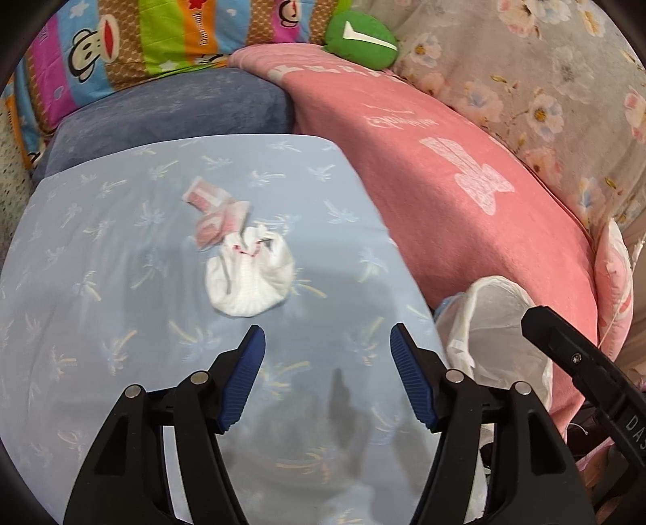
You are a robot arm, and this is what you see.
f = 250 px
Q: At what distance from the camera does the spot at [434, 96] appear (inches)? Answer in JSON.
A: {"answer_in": 34.2}
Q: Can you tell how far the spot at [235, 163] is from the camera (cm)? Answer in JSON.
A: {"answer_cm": 33.6}
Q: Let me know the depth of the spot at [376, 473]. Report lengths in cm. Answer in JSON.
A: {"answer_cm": 16.6}
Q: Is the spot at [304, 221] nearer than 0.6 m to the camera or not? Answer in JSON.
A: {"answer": true}
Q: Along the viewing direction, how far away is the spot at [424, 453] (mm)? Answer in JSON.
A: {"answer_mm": 183}
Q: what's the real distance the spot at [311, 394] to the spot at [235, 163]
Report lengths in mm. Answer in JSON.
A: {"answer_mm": 326}
